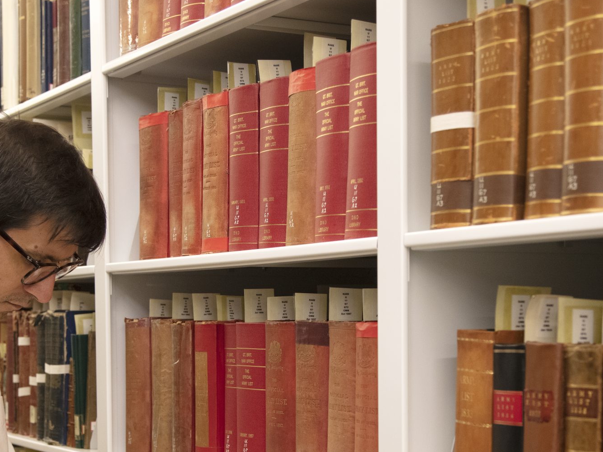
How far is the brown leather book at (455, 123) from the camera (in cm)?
114.6
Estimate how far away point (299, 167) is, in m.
1.438
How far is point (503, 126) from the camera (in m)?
1.097
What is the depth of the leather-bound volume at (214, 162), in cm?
163.1
